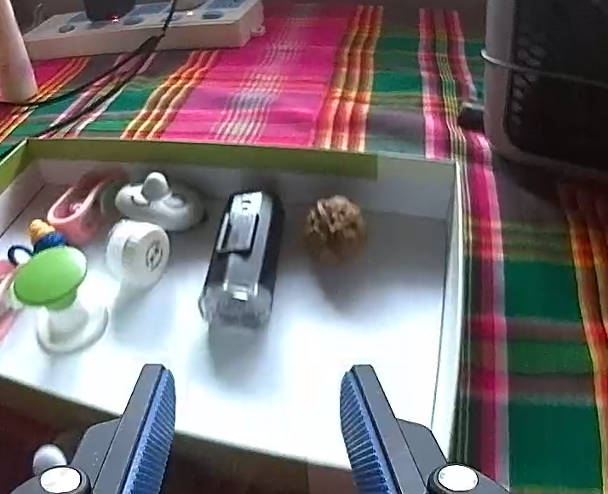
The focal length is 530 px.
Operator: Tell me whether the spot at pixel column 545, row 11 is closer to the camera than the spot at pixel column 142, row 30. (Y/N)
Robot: Y
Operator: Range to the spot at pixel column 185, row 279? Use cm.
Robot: 23.0 cm
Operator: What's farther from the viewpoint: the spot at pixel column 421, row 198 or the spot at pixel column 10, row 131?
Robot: the spot at pixel column 10, row 131
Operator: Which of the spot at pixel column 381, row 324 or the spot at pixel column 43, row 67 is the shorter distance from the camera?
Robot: the spot at pixel column 381, row 324
